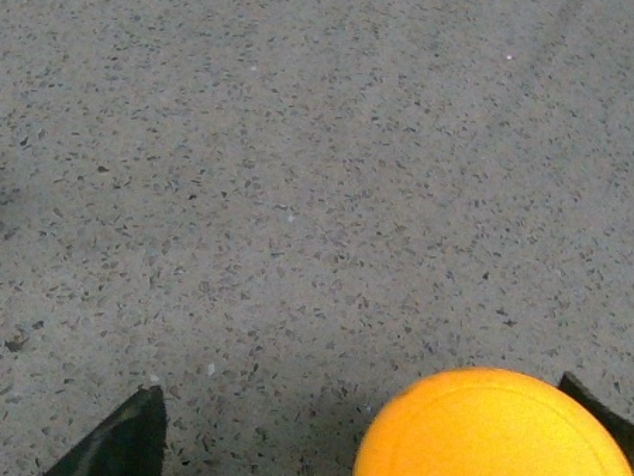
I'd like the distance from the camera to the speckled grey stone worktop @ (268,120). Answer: Looks like 21.1 cm.
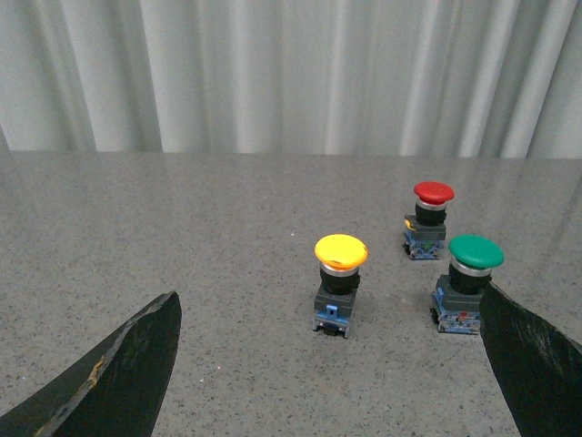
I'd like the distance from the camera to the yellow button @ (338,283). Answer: Looks like 26.2 cm.
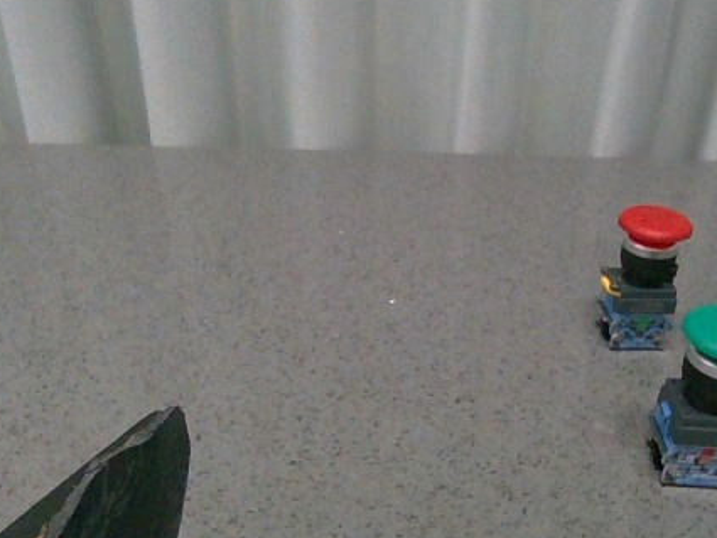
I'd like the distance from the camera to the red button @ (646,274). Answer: Looks like 34.3 cm.
